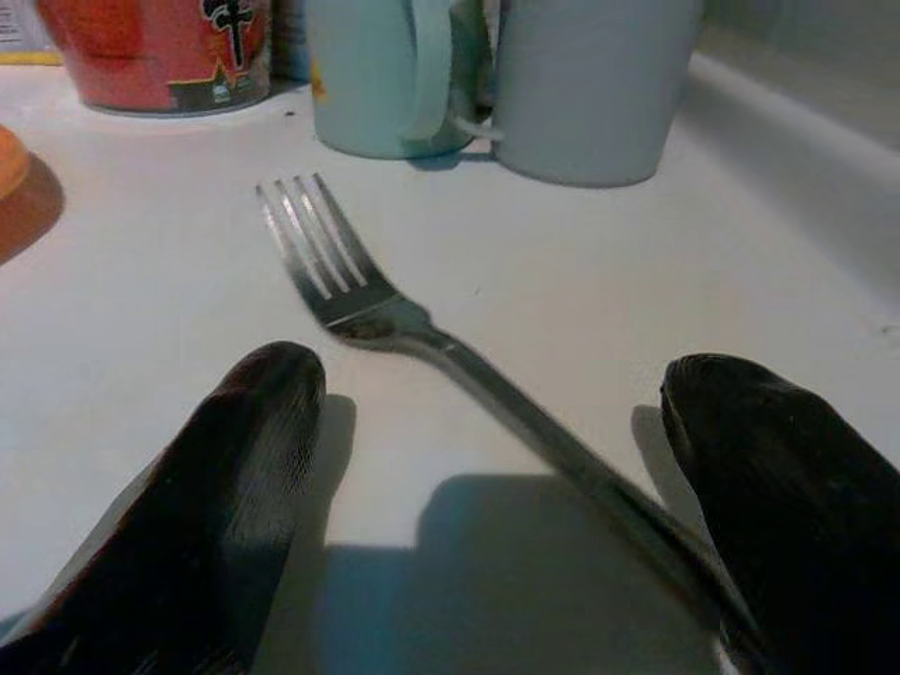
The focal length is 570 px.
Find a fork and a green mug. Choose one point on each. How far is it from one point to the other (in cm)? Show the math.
Fork: pixel (339, 280), depth ≈ 16.9 cm
Green mug: pixel (398, 66), depth ≈ 23.2 cm
Difference across the image ≈ 9.3 cm
Depth difference = 23.2 - 16.9 = 6.3 cm
Distance = √(difference across the image² + depth difference²) = √(9.3² + 6.3²) = 11.2 cm
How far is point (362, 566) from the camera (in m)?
0.097
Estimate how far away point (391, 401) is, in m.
0.130
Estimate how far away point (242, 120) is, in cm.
30.2
